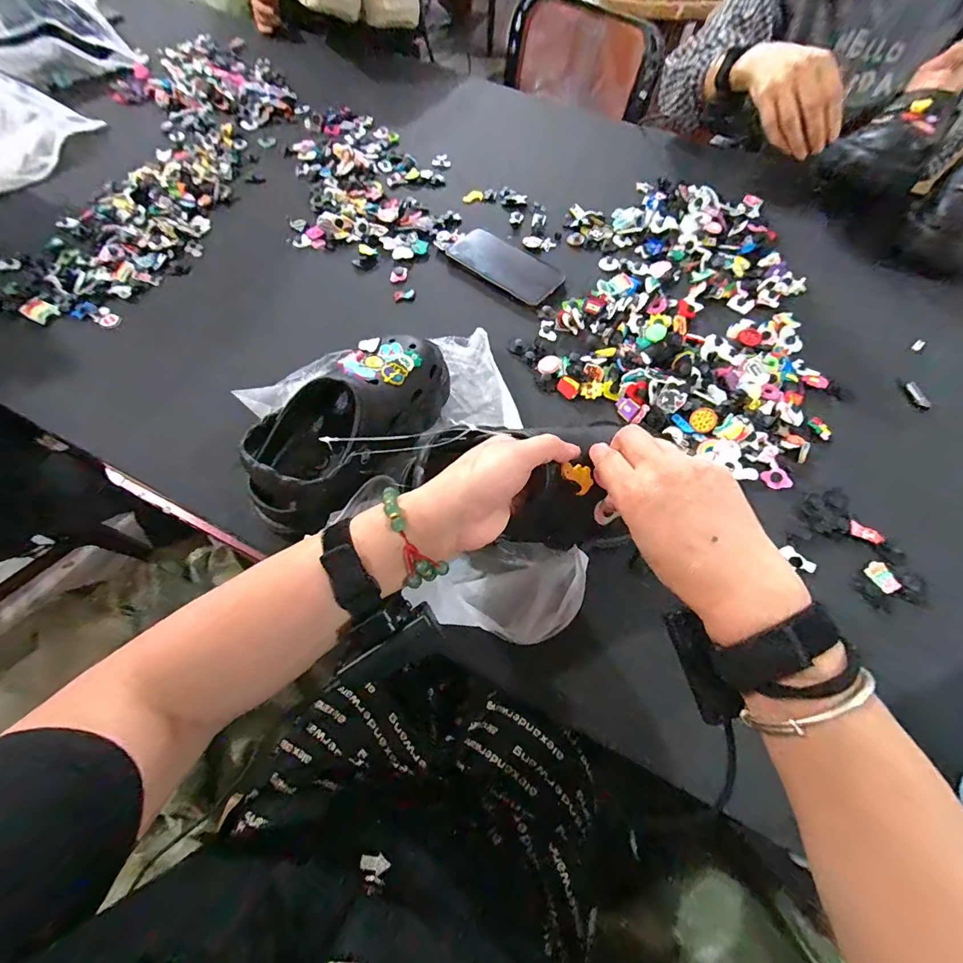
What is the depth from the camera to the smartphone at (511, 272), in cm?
60.3
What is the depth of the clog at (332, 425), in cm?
41.7
